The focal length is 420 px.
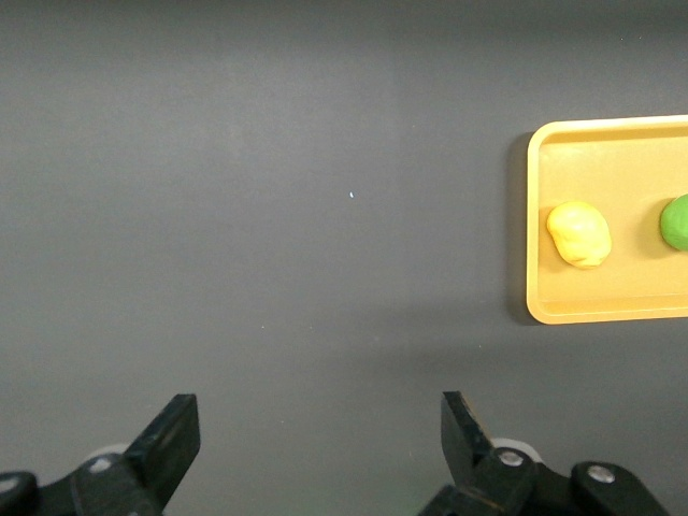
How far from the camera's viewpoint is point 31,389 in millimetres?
588

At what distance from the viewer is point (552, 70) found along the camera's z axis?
531 mm

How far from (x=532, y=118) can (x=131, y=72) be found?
52.2 cm

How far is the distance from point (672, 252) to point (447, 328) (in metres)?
0.32

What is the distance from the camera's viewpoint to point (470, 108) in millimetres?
538

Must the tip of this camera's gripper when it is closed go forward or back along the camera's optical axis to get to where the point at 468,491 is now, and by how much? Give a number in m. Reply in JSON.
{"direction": "back", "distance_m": 0.077}

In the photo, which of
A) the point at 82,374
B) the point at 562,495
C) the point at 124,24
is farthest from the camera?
the point at 82,374

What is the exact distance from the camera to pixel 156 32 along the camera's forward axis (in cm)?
52.5

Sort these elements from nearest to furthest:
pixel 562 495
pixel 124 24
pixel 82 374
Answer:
pixel 562 495 < pixel 124 24 < pixel 82 374

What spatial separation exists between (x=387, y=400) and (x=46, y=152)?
56.9cm

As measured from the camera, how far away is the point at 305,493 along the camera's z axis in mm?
609

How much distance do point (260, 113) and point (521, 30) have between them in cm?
35.0

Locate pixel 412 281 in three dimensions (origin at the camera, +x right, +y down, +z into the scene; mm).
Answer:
(88, 25, 568)

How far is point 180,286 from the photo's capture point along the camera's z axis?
0.57m

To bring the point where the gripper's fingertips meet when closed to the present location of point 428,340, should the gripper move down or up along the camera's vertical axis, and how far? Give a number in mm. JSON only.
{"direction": "down", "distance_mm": 46}

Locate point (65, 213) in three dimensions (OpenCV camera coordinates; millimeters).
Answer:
(-379, -66, 555)

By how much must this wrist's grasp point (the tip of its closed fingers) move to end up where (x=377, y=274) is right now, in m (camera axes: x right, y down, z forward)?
(0.052, -0.046, 0.403)

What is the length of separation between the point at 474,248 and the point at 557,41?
11.14 inches

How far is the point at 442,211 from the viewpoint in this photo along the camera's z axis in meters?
0.56

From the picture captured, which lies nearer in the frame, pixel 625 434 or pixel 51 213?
pixel 51 213

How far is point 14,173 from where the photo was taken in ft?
1.80

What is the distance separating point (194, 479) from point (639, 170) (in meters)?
0.76

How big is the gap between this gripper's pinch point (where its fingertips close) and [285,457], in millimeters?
496

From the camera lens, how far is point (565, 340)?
580 mm

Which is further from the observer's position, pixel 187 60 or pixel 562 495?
pixel 187 60

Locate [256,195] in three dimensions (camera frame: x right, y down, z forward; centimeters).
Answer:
(-12.0, -8.9, 55.2)
